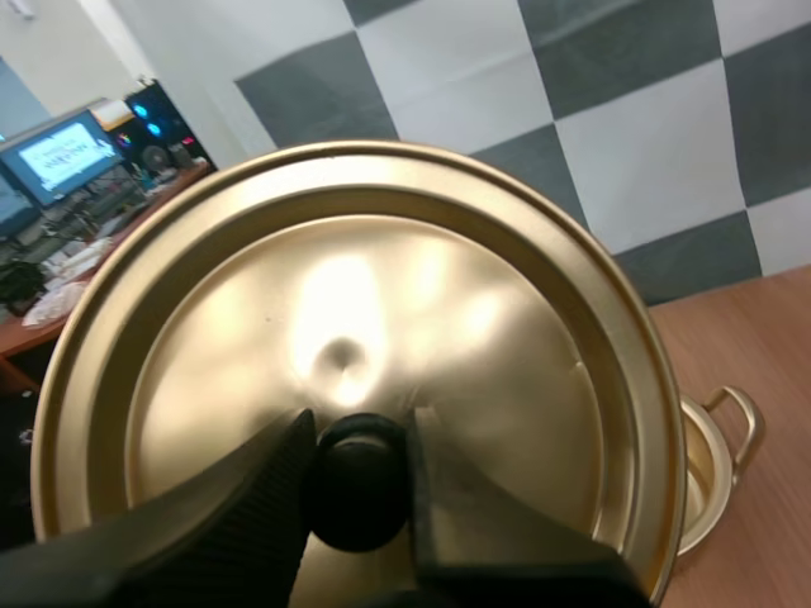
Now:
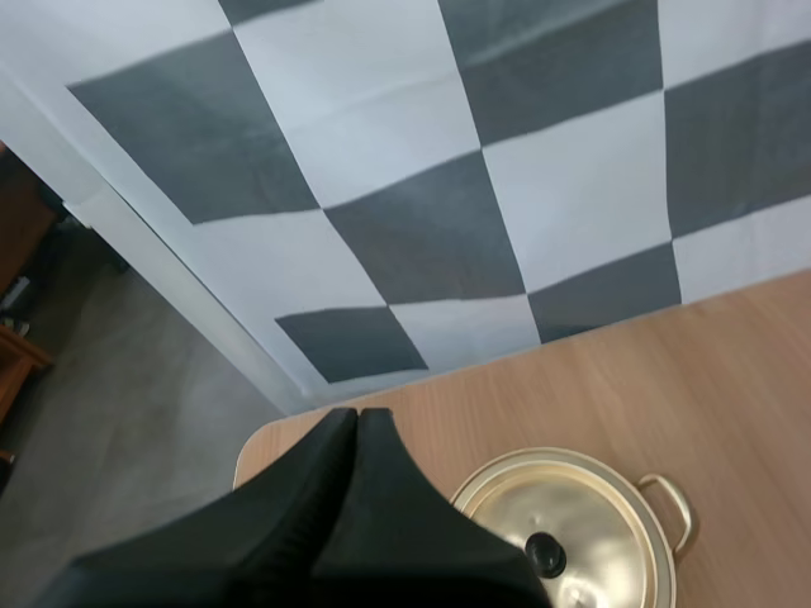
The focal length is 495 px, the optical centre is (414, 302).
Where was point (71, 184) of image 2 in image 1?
[226, 158]
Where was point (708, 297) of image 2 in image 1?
[791, 268]
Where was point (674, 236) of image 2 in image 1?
[748, 204]
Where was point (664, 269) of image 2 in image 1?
[740, 237]
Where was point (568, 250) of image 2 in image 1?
[639, 218]
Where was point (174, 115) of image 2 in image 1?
[306, 99]
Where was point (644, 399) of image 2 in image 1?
[719, 359]
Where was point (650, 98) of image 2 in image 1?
[710, 66]
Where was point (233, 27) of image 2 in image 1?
[356, 27]
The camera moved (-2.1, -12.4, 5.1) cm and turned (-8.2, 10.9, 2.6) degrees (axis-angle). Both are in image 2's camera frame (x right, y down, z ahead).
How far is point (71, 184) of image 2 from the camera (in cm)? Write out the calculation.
Same point in image 1: (226, 158)
Lens distortion: small
Corrected for the turn = (226, 158) rotated by (8.2, -10.9, -2.6) degrees = (84, 70)
Parallax in y = 70 - 184 = -114 px
Pixels from centre = 70 - 302 = -232 px
Depth = (focal length · move down - pixels from centre · move ahead) / parallax = (495 · (-12.4) - (-232) · 5.1) / (-114) = (-6138 - (-1183.2)) / (-114) = -4954.8 / (-114) = 43.5 cm
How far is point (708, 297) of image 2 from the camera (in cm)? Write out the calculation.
Same point in image 1: (791, 268)
Lens distortion: small
Corrected for the turn = (791, 268) rotated by (8.2, -10.9, -2.6) degrees = (662, 190)
Parallax in y = 190 - 297 = -107 px
Pixels from centre = 190 - 302 = -112 px
Depth = (focal length · move down - pixels from centre · move ahead) / parallax = (495 · (-12.4) - (-112) · 5.1) / (-107) = (-6138 - (-571.2)) / (-107) = -5566.8 / (-107) = 52.0 cm
